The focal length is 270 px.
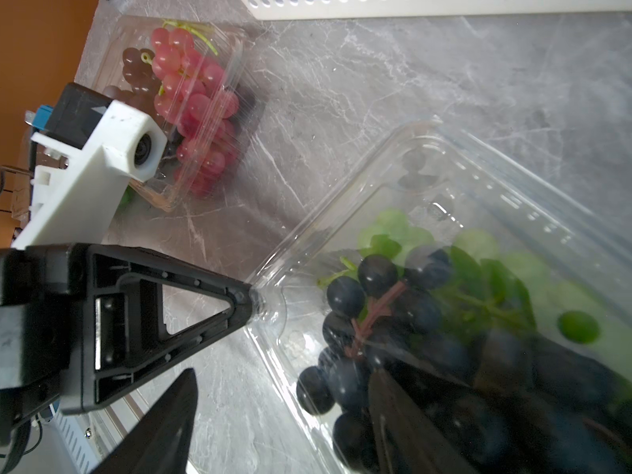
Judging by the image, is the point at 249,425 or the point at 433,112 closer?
the point at 433,112

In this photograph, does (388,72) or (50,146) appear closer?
(50,146)

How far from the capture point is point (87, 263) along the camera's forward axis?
105mm

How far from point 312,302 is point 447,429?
0.109m

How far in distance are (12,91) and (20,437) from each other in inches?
23.76

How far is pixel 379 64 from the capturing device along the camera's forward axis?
0.653ft

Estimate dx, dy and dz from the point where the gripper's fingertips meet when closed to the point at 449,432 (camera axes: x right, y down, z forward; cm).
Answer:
(5.6, 1.3, 0.2)

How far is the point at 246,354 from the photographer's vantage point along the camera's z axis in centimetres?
21.1

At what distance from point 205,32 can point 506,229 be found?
0.226 metres

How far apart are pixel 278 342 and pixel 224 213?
11.7 centimetres

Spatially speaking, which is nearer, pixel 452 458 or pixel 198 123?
pixel 452 458

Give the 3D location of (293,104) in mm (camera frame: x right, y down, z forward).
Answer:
(-20, -106, 225)

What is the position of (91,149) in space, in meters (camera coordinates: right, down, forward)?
(-0.114, -0.041, 0.121)

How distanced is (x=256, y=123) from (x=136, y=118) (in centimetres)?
12.3

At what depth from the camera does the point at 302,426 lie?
7.32 inches

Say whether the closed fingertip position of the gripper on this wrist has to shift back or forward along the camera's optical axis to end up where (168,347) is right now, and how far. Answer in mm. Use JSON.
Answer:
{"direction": "forward", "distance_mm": 23}

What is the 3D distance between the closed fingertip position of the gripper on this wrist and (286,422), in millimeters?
121

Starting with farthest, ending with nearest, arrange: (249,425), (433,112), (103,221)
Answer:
(249,425) → (433,112) → (103,221)

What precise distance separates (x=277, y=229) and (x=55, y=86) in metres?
0.574

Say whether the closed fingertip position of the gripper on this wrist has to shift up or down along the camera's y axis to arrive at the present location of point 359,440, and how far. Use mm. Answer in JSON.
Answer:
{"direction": "down", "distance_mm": 29}

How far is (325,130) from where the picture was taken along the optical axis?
0.687ft

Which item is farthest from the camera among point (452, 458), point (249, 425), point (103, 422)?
point (103, 422)

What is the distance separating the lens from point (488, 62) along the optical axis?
172 millimetres

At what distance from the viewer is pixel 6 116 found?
1.321 feet

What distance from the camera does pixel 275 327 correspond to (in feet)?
0.668

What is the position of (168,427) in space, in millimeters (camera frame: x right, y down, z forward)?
(-41, 49, 69)

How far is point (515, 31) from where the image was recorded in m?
0.168
